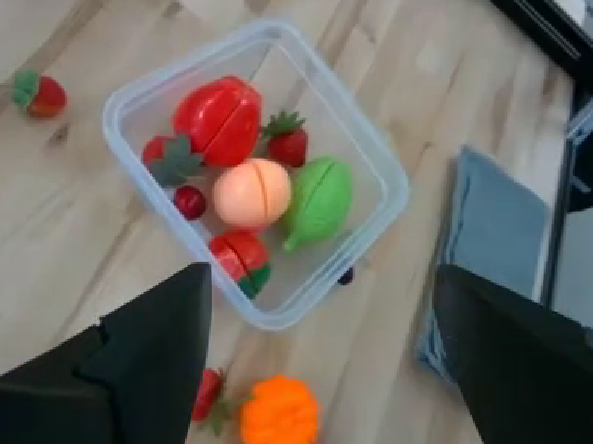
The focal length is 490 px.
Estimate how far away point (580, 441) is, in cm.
6.2
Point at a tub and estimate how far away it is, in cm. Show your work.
Position in the image: (252, 170)
Edges: (176, 62), (349, 268)
Span in the image = √((349 - 176)² + (268 - 62)²) = 269 px
Actual span ≈ 16.8 cm
Distance = focal length × actual span / span in the image = 490 × 16.8 / 269 = 30.6 cm
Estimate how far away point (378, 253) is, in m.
0.417
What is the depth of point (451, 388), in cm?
41.1
